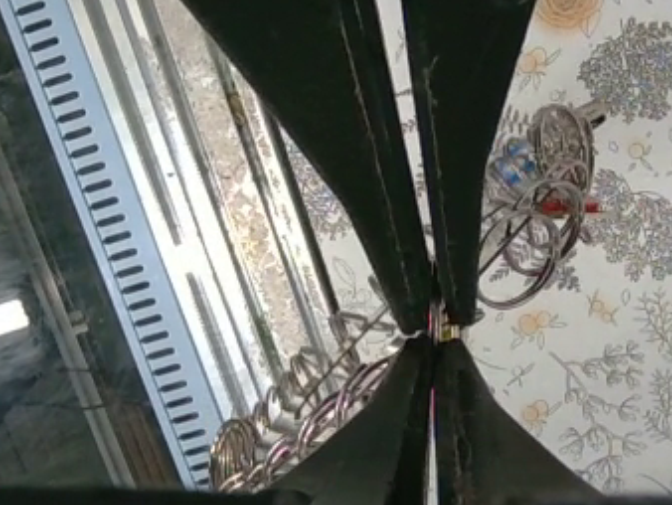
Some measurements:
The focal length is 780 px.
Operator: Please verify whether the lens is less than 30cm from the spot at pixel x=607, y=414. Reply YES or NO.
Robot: NO.
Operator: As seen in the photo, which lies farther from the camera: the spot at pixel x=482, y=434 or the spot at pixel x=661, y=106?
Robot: spot at pixel x=661, y=106
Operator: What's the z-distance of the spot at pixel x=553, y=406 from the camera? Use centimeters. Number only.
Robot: 47.4
